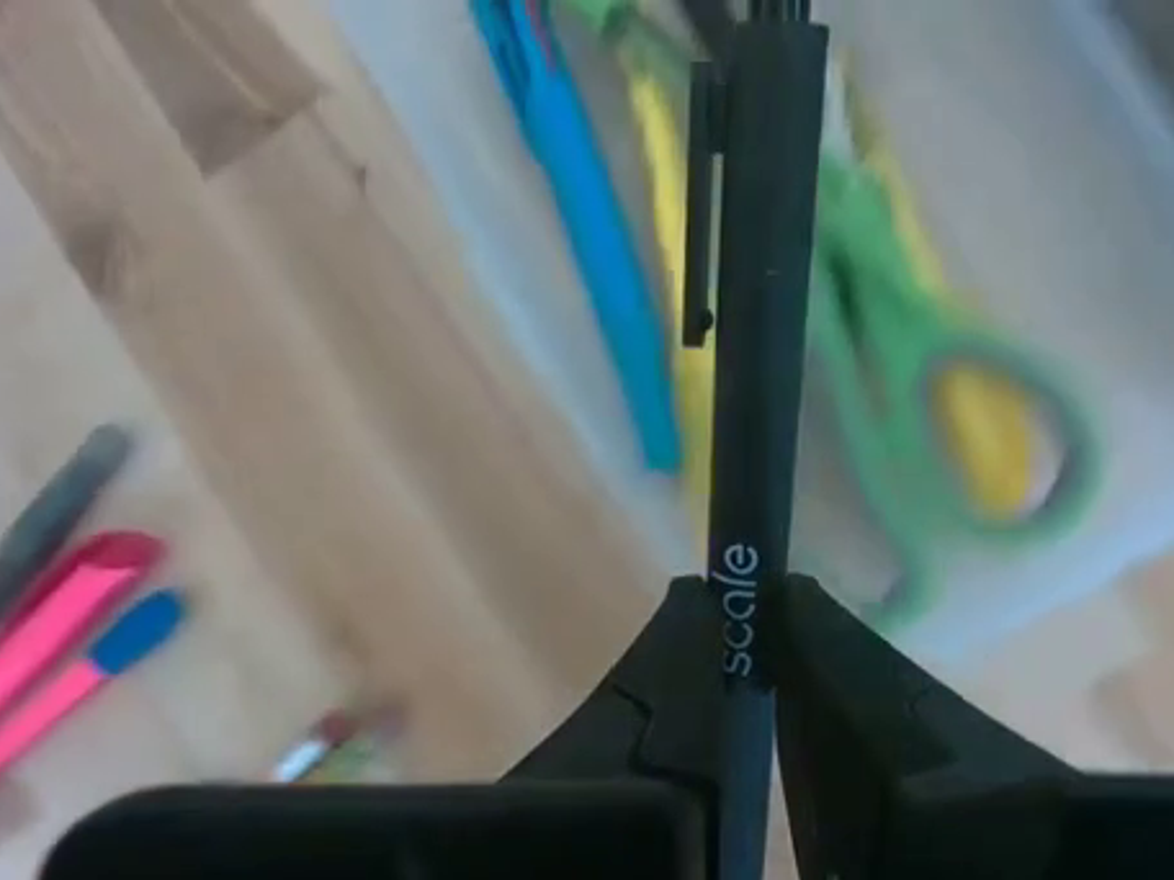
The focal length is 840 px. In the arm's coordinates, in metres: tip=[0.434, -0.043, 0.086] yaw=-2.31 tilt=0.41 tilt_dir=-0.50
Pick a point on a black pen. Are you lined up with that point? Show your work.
Black pen: at (750, 307)
Going straight down, the gripper lands at: (740, 556)
Offset right in the picture ≈ 0.002 m
Offset up in the picture ≈ 0.036 m
Picture right, in the arm's axes = (cos(yaw), sin(yaw)) = (cos(-2.31), sin(-2.31)) = (-0.674, -0.739)
Picture up, in the arm's axes = (-sin(yaw), cos(yaw)) = (0.739, -0.674)
Move = offset right × picture right + offset up × picture up = 0.002 × (-0.674, -0.739) + 0.036 × (0.739, -0.674) = (0.025, -0.026) m
Goal = tip + move = (0.434, -0.043) + (0.025, -0.026) = (0.459, -0.069) m
Distance to move = √(0.025² + (-0.026)²) = 0.036 m
Lined up (within 0.02 m)? 0.036 ≥ 0.02, so no
